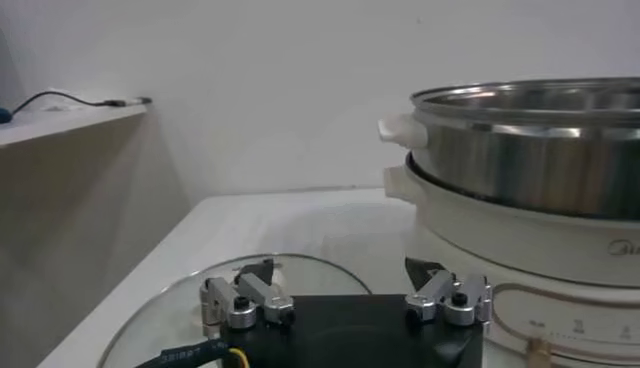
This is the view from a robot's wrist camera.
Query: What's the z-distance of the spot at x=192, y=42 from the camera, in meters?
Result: Somewhere near 0.63 m.
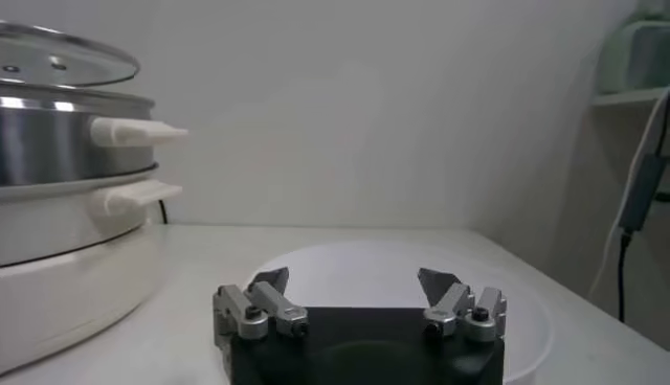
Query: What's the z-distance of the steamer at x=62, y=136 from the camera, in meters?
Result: Somewhere near 0.26 m.
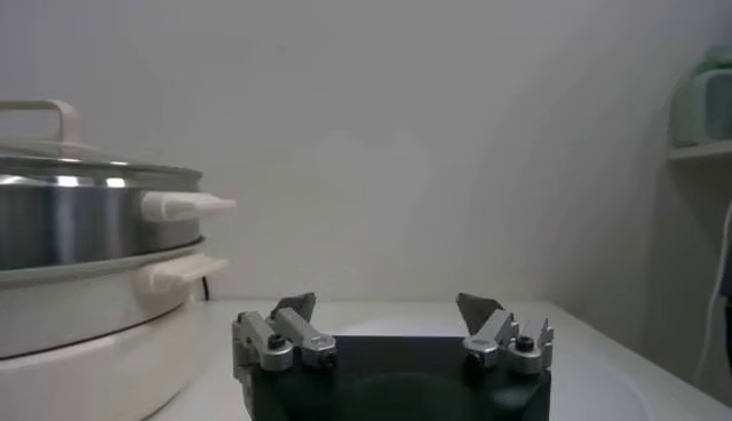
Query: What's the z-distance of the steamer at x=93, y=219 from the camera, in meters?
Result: Somewhere near 0.27 m.
